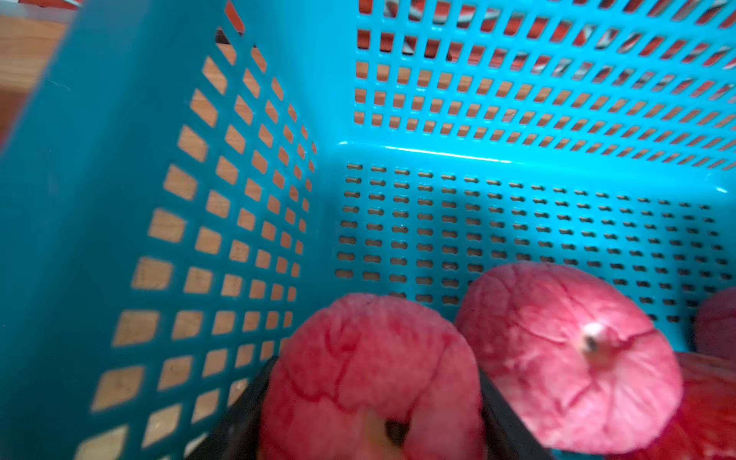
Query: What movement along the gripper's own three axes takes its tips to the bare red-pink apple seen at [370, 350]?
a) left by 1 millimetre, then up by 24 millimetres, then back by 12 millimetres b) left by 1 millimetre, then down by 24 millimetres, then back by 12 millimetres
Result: a)
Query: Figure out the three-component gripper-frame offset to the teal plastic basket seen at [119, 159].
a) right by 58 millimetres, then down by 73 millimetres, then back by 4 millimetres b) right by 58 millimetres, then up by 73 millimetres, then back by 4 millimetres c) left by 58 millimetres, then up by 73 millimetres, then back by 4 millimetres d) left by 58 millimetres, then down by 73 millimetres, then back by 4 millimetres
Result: c)
